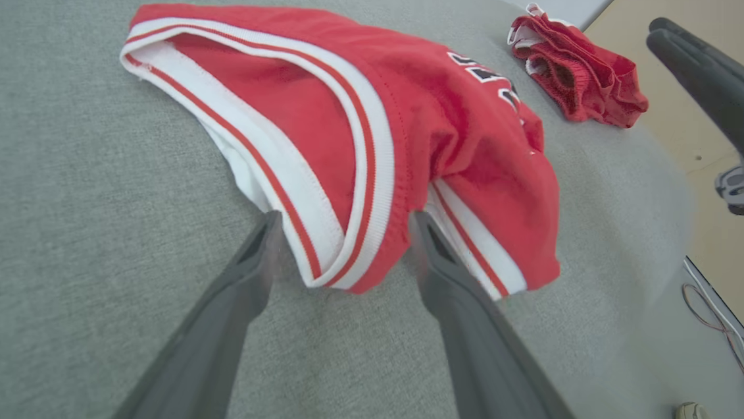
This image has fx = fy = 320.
What would a ruler say the garment located at 587,76 is, lengthwise? (Unit: mm) Just the number.
Answer:
172
From the camera, how far is the garment located at 587,76? (Unit: mm) Just the number.
Answer:
306
